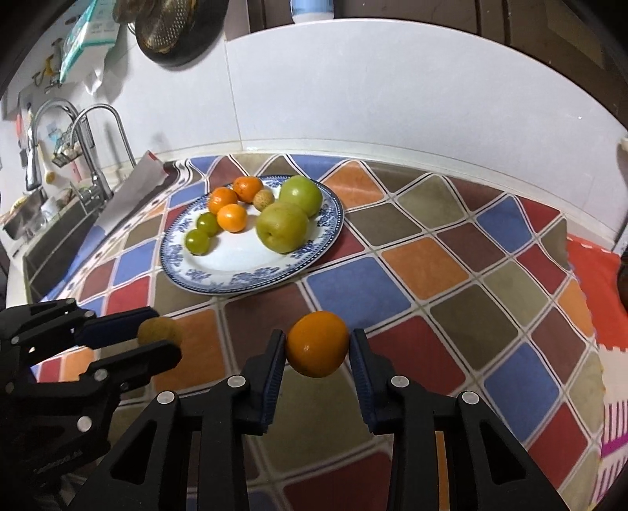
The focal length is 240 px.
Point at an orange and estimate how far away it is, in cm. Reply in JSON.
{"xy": [317, 343], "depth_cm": 10.9}
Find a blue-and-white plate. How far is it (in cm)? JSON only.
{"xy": [236, 265], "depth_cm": 22.8}
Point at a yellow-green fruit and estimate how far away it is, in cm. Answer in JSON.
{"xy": [156, 329], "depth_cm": 10.8}
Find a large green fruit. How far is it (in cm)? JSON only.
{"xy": [299, 190], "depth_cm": 24.2}
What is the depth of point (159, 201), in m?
0.366
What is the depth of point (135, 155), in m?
0.454
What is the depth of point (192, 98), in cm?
31.0
